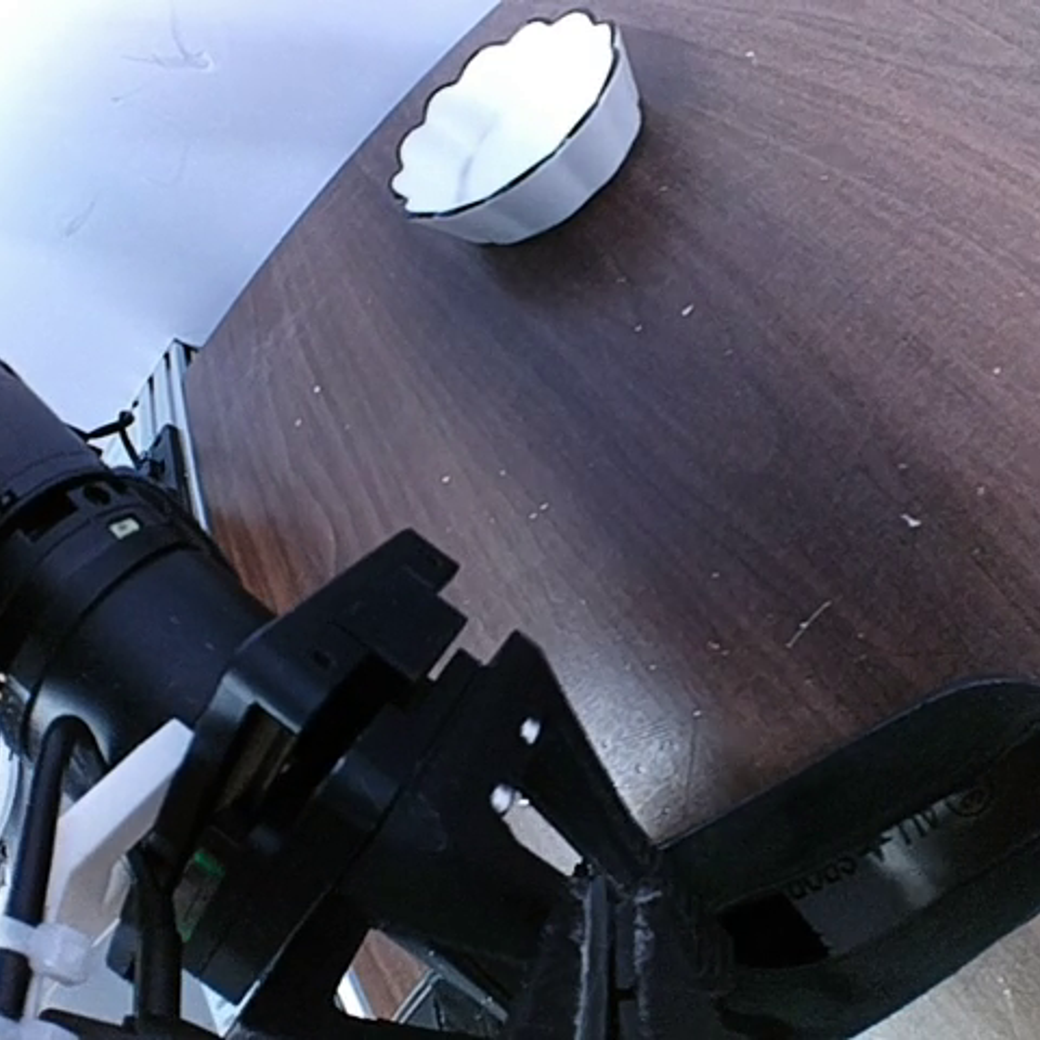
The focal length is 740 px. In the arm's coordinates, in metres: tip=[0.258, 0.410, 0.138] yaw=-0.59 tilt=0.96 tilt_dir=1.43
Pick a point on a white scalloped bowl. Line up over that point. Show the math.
White scalloped bowl: at (518, 141)
Where the gripper would land: (790, 866)
Error right in the image: about -0.110 m
Error up in the image: about 0.342 m
Image right, in the arm's axes = (cos(yaw), sin(yaw)) = (cos(-0.59), sin(-0.59)) = (0.831, -0.556)
Image up, in the arm's axes = (-sin(yaw), cos(yaw)) = (0.556, 0.831)
Move = error right * image right + error up * image up = -0.110 * (0.831, -0.556) + 0.342 * (0.556, 0.831) = (0.099, 0.345) m
Goal = tip + move = (0.258, 0.410) + (0.099, 0.345) = (0.357, 0.755) m
Length of the move = sqrt(0.099^2 + 0.345^2) = 0.359 m
Lined up already (within 0.02 m)? 0.359 >= 0.02, so no
